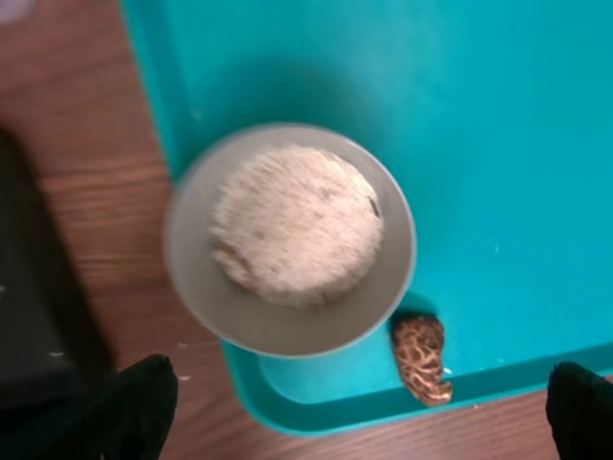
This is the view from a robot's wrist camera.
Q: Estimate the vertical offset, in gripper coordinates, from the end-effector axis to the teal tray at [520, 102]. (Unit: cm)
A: Up: 3.3 cm.
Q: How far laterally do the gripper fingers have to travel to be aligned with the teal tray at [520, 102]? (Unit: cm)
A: Right: 9.2 cm.
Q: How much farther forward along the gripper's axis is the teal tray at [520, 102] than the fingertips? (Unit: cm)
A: 18.1 cm.
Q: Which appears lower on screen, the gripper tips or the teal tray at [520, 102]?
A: The gripper tips.
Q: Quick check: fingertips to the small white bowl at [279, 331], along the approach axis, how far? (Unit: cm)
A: 11.4 cm.
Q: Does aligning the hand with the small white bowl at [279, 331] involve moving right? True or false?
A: False.
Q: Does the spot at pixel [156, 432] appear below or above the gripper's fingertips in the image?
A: Below.
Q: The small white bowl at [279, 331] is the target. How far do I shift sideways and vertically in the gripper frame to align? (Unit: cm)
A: Left: 4.8 cm and down: 8.1 cm.
